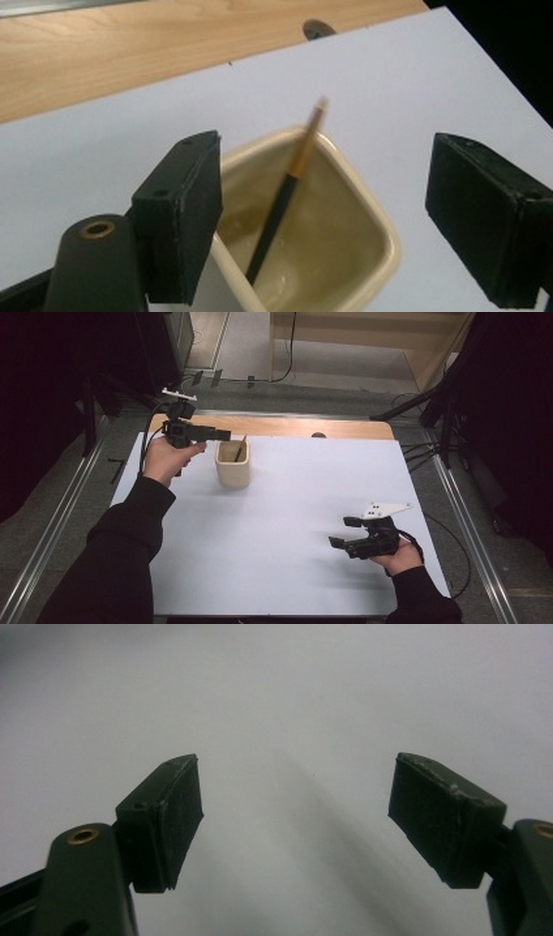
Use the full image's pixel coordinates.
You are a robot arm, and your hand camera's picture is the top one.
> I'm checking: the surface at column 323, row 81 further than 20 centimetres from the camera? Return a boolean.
true
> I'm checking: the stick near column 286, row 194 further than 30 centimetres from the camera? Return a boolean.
false
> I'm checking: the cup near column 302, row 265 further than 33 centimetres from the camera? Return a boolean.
false
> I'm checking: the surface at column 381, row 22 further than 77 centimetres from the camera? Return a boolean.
false
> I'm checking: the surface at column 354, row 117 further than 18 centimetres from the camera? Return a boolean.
true
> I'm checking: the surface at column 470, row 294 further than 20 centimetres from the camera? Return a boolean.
true
